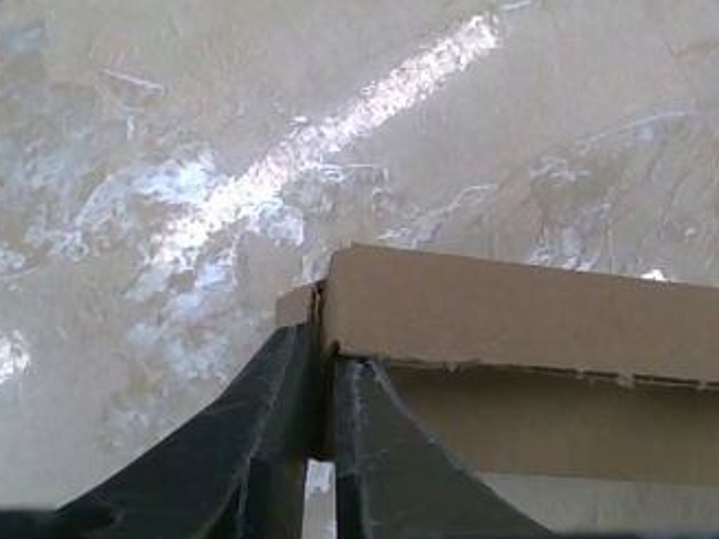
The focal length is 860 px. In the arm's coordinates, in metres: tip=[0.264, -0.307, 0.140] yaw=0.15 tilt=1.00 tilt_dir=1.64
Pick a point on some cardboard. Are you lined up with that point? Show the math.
Cardboard: at (566, 373)
Spot straight below the gripper: (292, 346)
Offset right in the image ≈ 0.039 m
Offset up in the image ≈ -0.004 m
Image right, in the arm's axes = (cos(yaw), sin(yaw)) = (cos(0.15), sin(0.15)) = (0.989, 0.149)
Image up, in the arm's axes = (-sin(yaw), cos(yaw)) = (-0.149, 0.989)
Move = offset right × image right + offset up × image up = 0.039 × (0.989, 0.149) + (-0.004) × (-0.149, 0.989) = (0.039, 0.002) m
New position = tip + move = (0.264, -0.307) + (0.039, 0.002) = (0.303, -0.305) m
Distance to move = √(0.039² + 0.002²) = 0.039 m
Lined up (within 0.02 m)? 0.039 ≥ 0.02, so no
